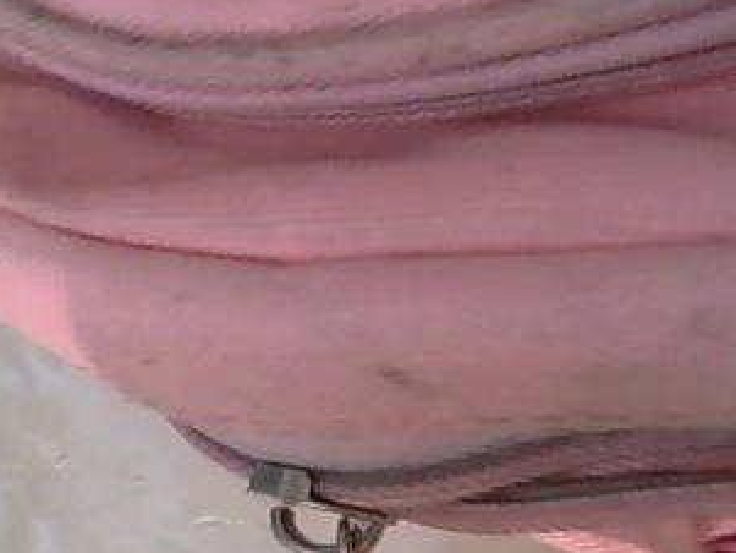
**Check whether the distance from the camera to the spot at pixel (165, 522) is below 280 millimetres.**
yep

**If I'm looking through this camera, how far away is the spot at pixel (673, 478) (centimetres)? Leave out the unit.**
9.8

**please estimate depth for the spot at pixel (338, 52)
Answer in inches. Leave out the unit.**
4.0

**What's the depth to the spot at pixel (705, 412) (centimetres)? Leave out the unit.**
9.3

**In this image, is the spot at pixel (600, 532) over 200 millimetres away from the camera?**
nope

